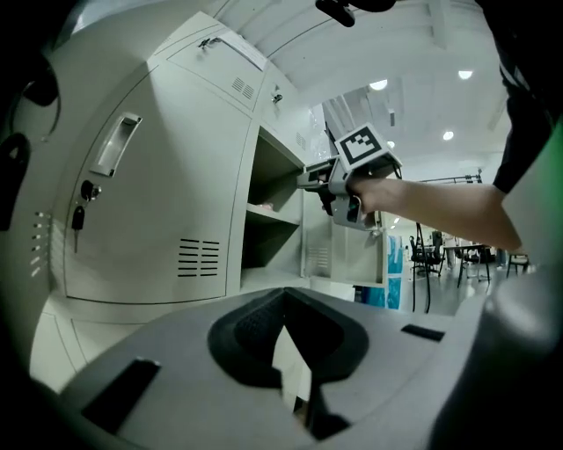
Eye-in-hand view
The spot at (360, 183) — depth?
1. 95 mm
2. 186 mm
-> 2.
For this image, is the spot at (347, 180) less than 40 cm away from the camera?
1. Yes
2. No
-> 1.
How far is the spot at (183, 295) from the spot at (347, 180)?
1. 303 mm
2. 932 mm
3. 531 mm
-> 1.
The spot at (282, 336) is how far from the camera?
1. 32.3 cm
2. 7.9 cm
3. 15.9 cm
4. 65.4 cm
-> 1.
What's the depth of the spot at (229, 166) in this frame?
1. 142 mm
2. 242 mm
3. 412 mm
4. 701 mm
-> 2.
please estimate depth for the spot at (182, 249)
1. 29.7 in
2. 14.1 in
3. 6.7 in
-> 3.
